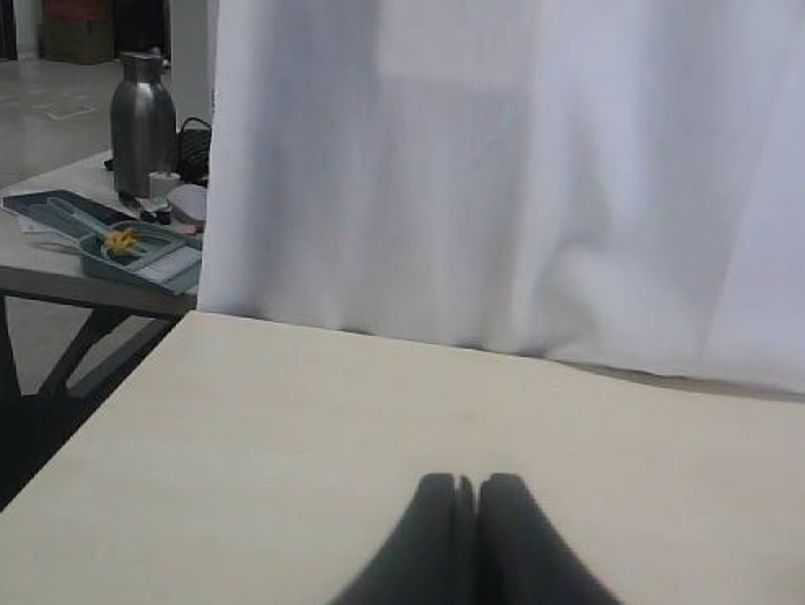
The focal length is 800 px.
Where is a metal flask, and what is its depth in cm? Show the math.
Position in the image: (144, 121)
Opposite edges: (144, 54), (144, 196)
Apparent size = 196 - 54 = 142 px
Physical size: about 17.2 cm
Distance from the camera = focal length * physical size / apparent size = 800 * 17.2 / 142 = 96.9 cm
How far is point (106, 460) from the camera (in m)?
0.495
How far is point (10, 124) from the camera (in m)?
3.607
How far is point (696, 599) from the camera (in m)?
0.449
